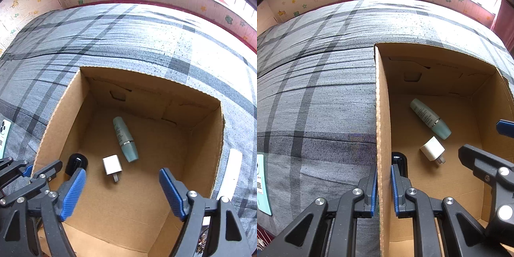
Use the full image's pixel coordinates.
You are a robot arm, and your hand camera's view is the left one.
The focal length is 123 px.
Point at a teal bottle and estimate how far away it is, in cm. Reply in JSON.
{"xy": [125, 140], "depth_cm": 20.8}
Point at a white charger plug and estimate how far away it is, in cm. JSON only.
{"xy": [110, 165], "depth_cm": 19.7}
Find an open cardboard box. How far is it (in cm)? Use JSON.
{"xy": [54, 122], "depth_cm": 14.3}
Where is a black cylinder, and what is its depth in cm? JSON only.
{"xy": [77, 163], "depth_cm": 19.8}
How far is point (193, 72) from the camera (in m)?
0.251
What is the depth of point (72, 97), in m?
0.161
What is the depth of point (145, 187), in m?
0.207
